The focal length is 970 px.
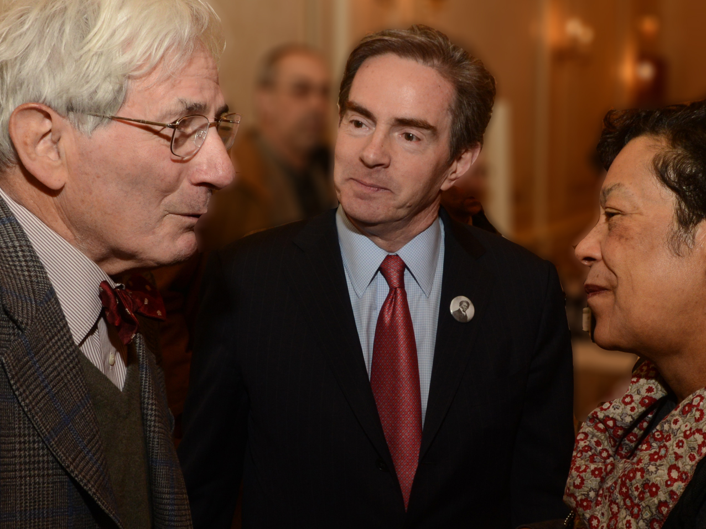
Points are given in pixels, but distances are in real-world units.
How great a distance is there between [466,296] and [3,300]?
75 cm

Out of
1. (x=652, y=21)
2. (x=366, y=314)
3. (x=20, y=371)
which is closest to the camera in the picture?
(x=20, y=371)

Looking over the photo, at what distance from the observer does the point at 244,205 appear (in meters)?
3.27

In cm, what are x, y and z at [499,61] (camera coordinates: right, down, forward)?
(107, -148, 705)

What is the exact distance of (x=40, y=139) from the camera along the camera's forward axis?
1212 millimetres

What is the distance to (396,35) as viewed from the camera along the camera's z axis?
1.66 metres

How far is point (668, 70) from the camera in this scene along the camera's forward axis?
38.6ft

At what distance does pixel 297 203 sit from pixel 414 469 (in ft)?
7.90

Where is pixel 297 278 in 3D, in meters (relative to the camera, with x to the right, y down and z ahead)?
(-0.09, 0.02, 1.59)

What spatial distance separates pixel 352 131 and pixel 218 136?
1.28 feet

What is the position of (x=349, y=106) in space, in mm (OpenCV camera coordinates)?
(-5, -271, 1671)

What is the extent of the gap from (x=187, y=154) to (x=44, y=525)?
0.48 metres

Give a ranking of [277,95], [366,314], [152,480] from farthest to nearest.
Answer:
[277,95], [366,314], [152,480]

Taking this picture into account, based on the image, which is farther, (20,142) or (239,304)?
(239,304)

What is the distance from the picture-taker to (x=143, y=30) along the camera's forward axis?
3.93ft

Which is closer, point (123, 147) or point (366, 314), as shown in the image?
point (123, 147)

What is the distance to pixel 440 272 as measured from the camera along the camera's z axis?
1.67 metres

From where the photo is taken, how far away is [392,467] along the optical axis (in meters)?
1.50

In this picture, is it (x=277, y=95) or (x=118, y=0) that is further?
(x=277, y=95)

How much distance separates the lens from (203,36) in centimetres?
131

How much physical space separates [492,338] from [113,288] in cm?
62

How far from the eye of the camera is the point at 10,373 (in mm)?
1128

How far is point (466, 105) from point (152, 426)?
761 mm
